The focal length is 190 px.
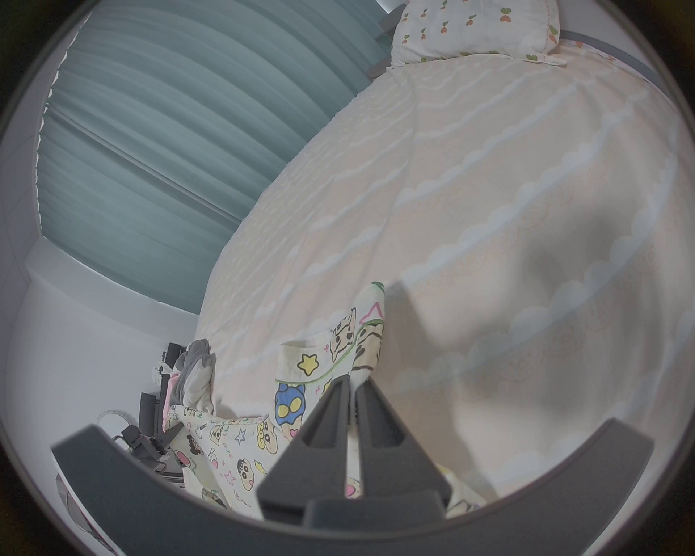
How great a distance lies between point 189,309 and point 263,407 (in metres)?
2.640

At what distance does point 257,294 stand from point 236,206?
3.871ft

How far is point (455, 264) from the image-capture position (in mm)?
125

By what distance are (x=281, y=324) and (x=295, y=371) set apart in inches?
3.78

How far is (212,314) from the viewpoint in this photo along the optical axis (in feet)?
2.143

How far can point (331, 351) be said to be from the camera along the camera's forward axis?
0.511 ft

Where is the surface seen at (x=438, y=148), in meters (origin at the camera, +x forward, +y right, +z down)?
(0.174, 0.104, -0.148)

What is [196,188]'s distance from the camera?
1.005 meters

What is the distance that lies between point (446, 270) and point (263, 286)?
334mm

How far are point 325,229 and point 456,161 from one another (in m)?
0.183

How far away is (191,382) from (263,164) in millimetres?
1215

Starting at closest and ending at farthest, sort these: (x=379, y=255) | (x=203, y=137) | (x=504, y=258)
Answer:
(x=504, y=258), (x=379, y=255), (x=203, y=137)

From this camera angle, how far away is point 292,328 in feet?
0.734

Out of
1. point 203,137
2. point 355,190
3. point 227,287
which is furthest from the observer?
point 203,137

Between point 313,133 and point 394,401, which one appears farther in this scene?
point 313,133

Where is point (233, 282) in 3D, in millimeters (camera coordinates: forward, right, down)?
(568, -380, 14)

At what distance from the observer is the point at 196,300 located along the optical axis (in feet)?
6.218

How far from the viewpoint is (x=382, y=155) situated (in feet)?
0.798

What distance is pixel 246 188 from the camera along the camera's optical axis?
1118 millimetres

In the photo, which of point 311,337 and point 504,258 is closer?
point 504,258

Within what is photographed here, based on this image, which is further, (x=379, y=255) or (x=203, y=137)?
(x=203, y=137)

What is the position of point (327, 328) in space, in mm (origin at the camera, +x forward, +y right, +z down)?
(183, -20, 49)

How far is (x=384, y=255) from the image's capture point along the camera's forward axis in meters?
0.172
